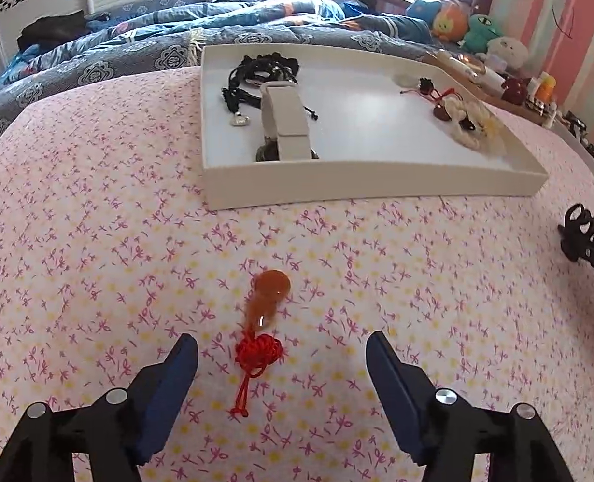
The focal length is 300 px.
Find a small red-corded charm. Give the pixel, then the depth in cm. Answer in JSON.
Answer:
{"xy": [435, 98], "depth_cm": 32.4}

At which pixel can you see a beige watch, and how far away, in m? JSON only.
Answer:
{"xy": [286, 121], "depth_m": 0.180}

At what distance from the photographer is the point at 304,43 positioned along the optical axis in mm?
560

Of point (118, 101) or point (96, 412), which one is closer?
point (96, 412)

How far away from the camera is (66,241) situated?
147 mm

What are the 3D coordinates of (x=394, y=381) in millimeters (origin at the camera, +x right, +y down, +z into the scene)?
(31, 43, 81)

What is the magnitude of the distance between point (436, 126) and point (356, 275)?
9.06 inches

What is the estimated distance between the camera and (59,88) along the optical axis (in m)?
0.419

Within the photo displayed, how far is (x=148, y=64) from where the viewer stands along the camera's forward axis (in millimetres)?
480

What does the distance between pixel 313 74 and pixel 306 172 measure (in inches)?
8.71

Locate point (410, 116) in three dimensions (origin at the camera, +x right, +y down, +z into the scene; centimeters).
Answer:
(12.5, -13.8, 29.0)

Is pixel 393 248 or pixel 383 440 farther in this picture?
pixel 393 248

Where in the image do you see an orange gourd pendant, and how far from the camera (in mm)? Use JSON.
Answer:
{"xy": [267, 296], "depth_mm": 140}

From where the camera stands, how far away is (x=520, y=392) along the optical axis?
0.125m

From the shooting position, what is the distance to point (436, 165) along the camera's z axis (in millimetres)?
181

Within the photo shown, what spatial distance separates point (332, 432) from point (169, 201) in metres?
0.158

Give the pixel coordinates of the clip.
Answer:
[580, 221]

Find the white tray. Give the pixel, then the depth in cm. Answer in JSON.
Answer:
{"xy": [372, 179], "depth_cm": 18.2}

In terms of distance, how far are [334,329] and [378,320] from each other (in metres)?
0.024

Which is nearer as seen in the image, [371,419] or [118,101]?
[371,419]

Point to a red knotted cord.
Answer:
(257,352)

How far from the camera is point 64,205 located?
163 millimetres

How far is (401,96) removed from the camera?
32.0cm
